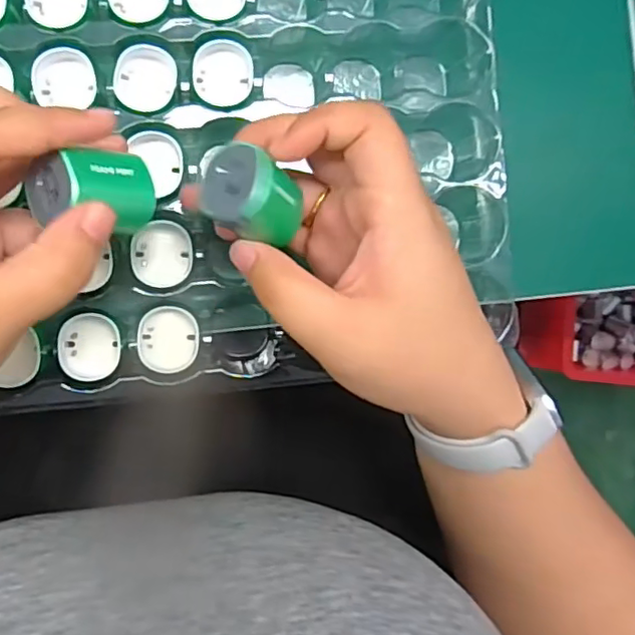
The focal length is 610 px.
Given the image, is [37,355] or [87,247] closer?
[87,247]

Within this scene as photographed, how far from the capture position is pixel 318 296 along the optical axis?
223mm

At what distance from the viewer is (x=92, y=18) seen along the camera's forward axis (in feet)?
0.841

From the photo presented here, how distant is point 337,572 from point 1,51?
250mm

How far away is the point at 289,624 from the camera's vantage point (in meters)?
0.188

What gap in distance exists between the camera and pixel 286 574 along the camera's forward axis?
0.661 ft

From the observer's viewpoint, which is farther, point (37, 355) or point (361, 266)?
point (37, 355)

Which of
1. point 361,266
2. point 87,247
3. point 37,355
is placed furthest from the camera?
point 37,355

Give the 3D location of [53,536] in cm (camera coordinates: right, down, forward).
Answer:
(-9.4, 7.5, 20.7)

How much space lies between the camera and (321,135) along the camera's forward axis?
211 millimetres

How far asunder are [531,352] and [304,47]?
0.826 m

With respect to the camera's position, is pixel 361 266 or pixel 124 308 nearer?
pixel 361 266

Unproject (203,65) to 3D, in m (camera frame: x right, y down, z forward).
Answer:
(-0.056, -0.122, 0.277)

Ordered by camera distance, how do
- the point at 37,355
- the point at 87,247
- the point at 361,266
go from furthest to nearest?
the point at 37,355 > the point at 361,266 > the point at 87,247

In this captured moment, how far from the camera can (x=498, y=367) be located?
0.802 feet

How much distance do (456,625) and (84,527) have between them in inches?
5.13

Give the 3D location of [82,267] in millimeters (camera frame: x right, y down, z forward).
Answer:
(-77, -17, 187)

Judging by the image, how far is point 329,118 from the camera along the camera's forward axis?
209 millimetres

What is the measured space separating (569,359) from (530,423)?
808 millimetres

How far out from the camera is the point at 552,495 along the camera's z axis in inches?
11.04

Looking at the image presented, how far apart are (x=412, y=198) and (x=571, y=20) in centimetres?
20.9

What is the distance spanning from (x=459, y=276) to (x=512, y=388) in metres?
0.053

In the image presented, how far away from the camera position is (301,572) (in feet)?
0.665
